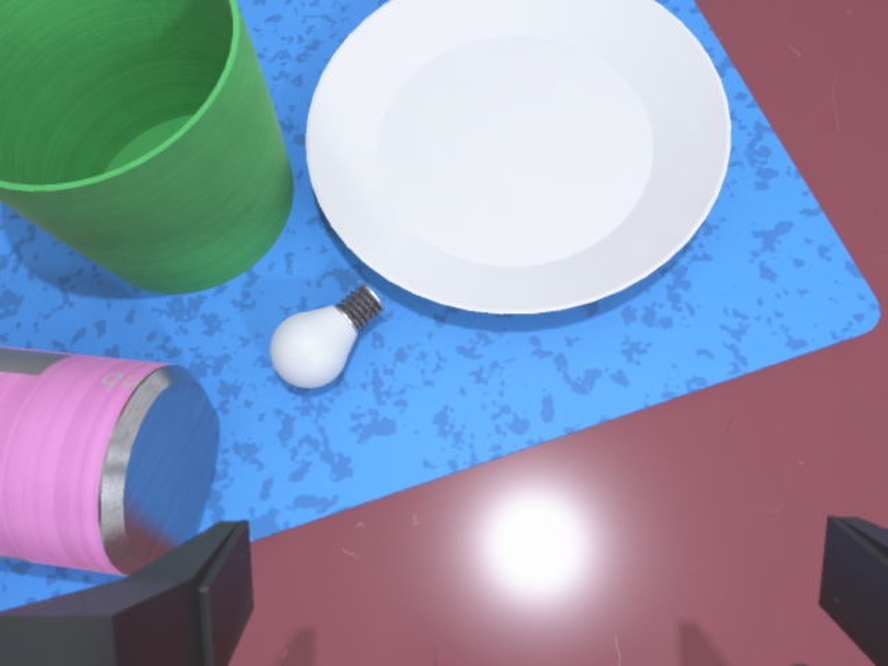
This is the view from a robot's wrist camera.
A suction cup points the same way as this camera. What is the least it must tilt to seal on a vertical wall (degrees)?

68 degrees

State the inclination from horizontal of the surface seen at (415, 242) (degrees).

29 degrees

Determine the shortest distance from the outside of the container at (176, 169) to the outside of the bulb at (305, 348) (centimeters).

3.5 centimetres

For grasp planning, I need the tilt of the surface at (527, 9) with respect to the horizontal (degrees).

31 degrees

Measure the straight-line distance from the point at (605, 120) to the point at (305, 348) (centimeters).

15.5 centimetres

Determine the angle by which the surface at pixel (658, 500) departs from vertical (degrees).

90 degrees

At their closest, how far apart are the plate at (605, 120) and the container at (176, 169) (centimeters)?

0.8 centimetres

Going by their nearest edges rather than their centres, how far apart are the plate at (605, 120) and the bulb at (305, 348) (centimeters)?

0.6 centimetres

